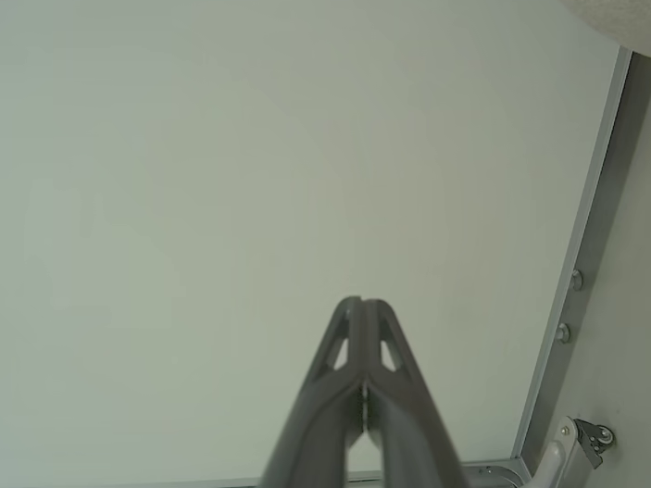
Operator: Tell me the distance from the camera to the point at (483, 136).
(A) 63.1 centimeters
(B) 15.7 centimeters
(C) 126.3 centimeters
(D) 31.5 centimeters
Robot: (A)
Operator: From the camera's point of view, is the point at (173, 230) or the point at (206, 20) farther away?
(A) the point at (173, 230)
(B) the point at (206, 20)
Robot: (A)
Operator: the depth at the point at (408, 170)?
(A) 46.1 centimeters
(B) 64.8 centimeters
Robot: (B)
